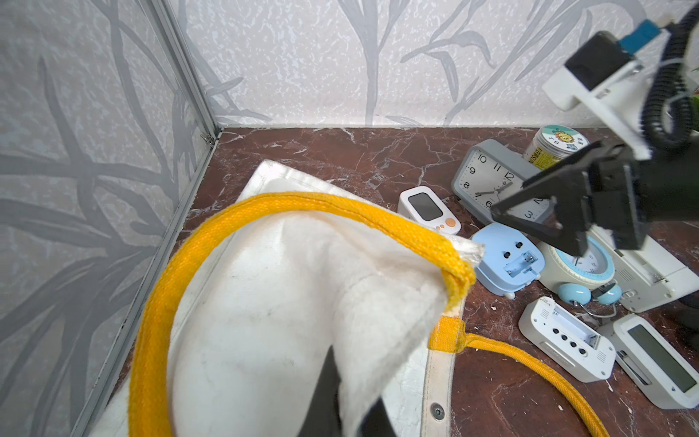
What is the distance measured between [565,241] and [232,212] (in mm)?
256

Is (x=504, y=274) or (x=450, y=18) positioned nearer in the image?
(x=504, y=274)

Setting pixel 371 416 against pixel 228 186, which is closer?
pixel 371 416

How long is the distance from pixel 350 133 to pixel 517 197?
0.416 m

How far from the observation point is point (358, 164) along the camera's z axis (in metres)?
0.515

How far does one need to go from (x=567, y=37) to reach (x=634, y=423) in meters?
0.632

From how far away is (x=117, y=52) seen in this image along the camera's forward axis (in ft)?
1.196

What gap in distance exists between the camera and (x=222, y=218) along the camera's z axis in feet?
0.433

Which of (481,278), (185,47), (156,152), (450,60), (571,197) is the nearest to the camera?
(571,197)

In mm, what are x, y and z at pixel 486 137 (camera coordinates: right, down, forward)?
(331, -177, 583)

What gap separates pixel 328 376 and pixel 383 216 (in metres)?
0.056

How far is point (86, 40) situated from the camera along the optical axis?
12.66 inches

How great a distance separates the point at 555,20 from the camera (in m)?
0.488

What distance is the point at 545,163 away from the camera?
0.454 m

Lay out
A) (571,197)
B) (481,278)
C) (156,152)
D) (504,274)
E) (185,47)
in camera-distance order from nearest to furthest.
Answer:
(571,197) < (504,274) < (481,278) < (156,152) < (185,47)

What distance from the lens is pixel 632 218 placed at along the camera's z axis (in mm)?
173

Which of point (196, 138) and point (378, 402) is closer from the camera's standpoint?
point (378, 402)

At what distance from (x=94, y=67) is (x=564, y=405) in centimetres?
72.0

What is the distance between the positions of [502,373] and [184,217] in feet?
1.717

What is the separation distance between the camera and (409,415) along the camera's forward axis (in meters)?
0.272

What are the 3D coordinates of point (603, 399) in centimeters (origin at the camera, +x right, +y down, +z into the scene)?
(30.4, 20.3, 29.0)

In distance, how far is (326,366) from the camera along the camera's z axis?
0.076 m

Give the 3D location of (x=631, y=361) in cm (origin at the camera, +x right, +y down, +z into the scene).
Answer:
(34.8, 16.6, 30.0)
